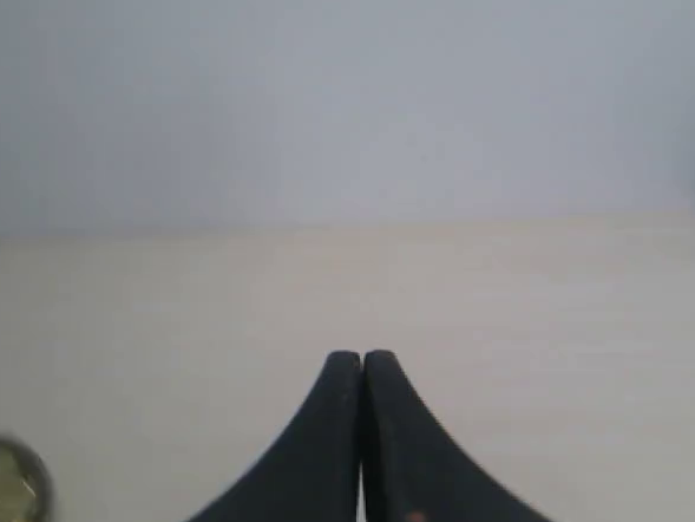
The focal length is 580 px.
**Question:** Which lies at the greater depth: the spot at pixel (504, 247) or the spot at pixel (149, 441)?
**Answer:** The spot at pixel (504, 247)

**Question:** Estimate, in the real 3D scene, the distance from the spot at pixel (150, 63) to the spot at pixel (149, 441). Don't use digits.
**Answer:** Thirty-eight centimetres

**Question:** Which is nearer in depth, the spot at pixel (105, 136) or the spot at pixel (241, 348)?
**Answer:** The spot at pixel (241, 348)

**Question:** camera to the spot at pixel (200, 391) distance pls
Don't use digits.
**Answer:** Forty-seven centimetres

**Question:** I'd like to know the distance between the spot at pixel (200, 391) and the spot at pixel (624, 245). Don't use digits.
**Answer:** Forty-seven centimetres

